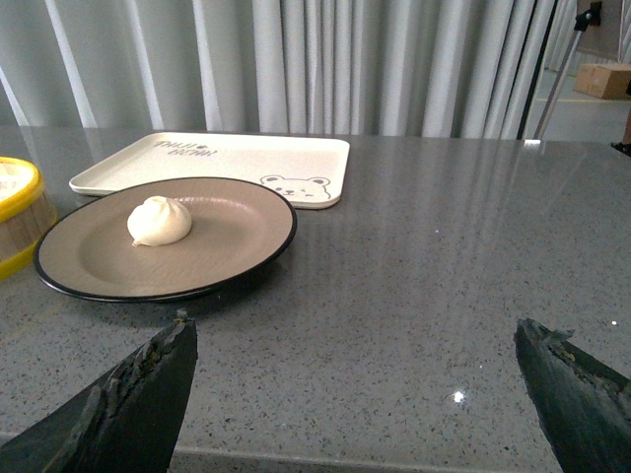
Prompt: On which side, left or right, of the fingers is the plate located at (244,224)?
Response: Left

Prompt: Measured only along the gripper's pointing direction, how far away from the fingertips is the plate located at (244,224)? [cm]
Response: Approx. 28.3 cm

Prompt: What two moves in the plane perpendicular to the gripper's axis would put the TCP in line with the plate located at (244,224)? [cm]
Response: 8.3 cm left, then 11.8 cm down

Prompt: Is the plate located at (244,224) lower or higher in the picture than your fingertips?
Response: Higher

